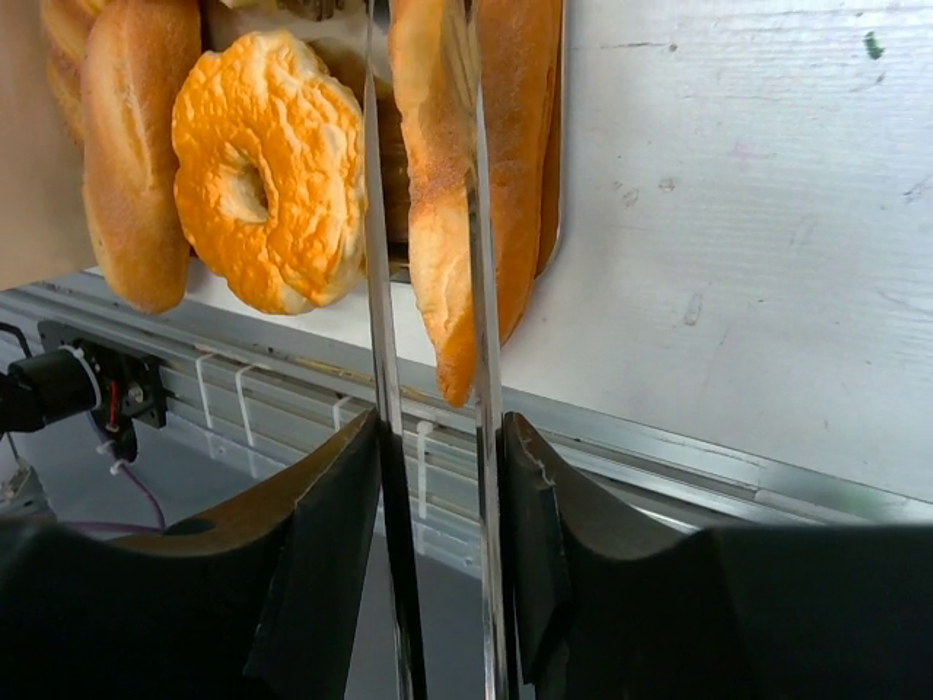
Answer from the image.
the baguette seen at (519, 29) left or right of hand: right
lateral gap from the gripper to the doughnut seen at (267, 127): left 0.091 m
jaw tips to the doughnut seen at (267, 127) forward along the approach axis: 0.178 m
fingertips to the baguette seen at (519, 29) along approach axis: 0.130 m
